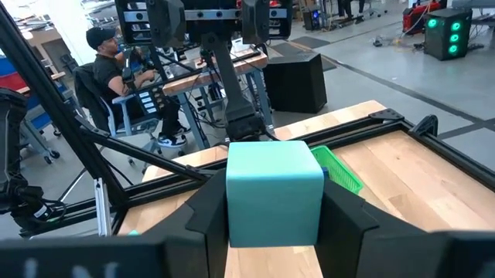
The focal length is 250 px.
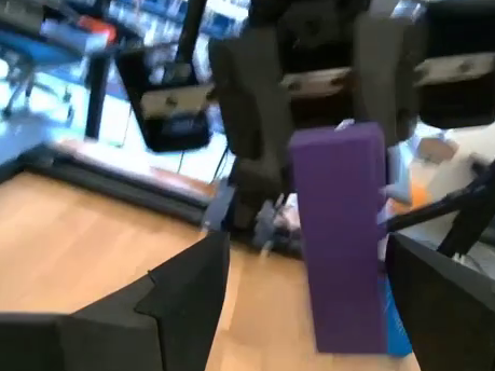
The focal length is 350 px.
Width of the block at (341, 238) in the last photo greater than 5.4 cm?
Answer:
No
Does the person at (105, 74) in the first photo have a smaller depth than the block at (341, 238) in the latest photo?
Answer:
No
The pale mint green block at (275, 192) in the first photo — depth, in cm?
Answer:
Roughly 7.9 cm
